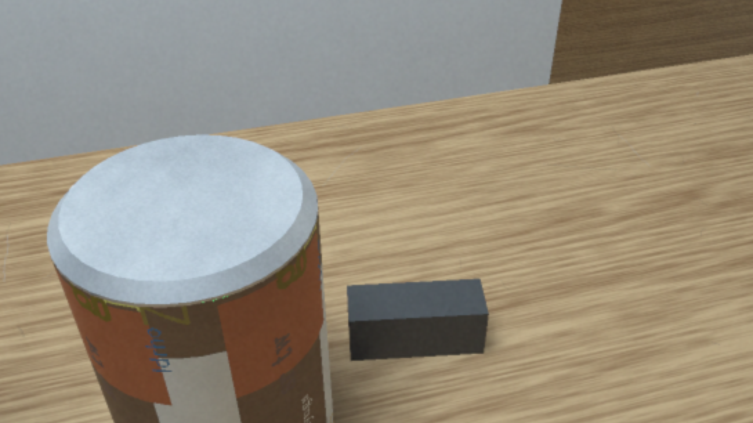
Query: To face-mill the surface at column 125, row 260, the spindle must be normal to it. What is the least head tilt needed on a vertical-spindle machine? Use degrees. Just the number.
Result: 0
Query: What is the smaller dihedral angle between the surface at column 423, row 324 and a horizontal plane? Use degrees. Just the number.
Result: 88
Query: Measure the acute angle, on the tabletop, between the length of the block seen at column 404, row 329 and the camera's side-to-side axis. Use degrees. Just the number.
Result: 4
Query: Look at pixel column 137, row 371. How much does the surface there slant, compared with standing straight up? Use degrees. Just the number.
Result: 0
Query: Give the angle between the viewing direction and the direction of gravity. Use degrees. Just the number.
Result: 52
